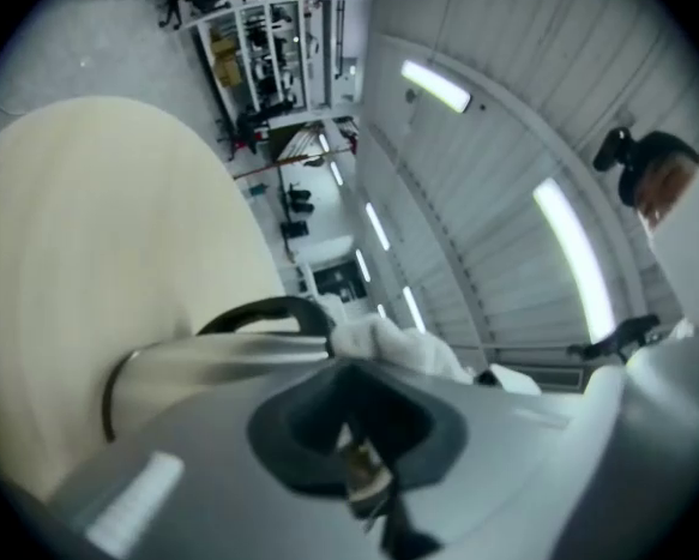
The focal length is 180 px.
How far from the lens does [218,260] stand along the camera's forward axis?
352 millimetres

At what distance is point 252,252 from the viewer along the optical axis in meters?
0.584

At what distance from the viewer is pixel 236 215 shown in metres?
0.503

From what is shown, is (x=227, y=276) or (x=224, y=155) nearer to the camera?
(x=227, y=276)

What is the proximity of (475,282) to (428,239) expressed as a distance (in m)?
1.058

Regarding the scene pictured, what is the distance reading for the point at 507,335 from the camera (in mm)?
1863

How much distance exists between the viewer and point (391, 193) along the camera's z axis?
336.3 cm

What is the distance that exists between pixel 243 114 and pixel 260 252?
8.685 feet

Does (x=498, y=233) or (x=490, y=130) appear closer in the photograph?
(x=490, y=130)

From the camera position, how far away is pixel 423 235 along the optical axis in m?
2.967

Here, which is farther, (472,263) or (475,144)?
(472,263)

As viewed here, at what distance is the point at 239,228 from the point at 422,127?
2.862 meters

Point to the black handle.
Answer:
(260, 312)

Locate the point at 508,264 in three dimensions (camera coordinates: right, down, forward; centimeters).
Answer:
(180.8, -15.5, 165.0)

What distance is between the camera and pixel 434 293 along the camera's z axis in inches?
128.67

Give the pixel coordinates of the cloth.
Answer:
(403, 348)

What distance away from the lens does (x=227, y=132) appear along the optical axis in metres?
1.850

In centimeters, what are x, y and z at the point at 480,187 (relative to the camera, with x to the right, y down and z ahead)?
(151.1, -105.0, 166.0)

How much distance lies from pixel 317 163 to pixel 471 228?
215.1 cm
